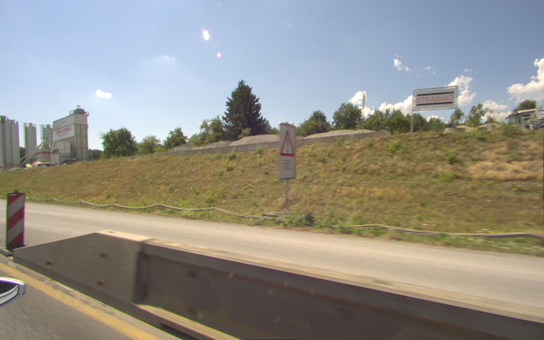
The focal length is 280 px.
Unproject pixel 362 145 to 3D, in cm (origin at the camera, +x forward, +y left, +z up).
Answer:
(1534, -499, 158)

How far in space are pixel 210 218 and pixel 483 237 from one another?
8817mm

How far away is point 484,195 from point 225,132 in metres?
71.8

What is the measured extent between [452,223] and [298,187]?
6.71 meters

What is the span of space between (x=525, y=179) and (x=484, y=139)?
3507mm

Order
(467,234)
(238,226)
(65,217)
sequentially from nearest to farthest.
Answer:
(467,234) → (238,226) → (65,217)

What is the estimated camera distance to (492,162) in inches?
448

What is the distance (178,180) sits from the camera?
19221 mm

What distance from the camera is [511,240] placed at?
714cm

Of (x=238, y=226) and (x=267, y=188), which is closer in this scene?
(x=238, y=226)

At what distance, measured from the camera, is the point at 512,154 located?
11.3 metres

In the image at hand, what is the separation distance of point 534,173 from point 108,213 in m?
17.0

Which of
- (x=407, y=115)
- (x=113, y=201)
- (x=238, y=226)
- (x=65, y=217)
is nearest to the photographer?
(x=238, y=226)

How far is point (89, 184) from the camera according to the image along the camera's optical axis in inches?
974

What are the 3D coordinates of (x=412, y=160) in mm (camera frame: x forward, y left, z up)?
(12905, -6523, 645)

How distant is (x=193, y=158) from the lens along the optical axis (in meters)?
21.6

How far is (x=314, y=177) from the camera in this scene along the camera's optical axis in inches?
564

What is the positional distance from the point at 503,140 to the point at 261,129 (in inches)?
2685

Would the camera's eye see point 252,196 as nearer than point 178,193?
Yes

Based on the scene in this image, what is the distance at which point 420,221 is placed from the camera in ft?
30.4

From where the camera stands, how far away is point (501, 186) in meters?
10.0

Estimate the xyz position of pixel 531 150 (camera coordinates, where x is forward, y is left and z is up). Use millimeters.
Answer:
(11404, -10619, 960)

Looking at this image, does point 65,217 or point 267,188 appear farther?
point 267,188
